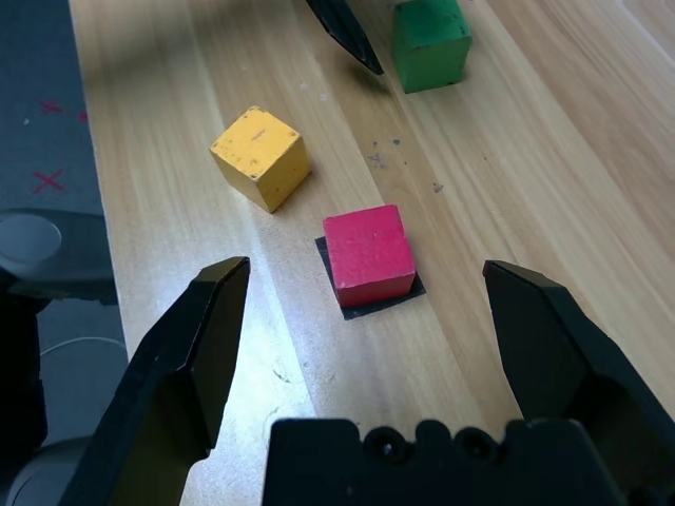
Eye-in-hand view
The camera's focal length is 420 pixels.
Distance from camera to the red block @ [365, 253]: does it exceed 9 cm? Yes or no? yes
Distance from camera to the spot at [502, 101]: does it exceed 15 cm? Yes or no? yes
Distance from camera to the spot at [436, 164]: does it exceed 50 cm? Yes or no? no
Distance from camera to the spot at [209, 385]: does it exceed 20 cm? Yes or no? no
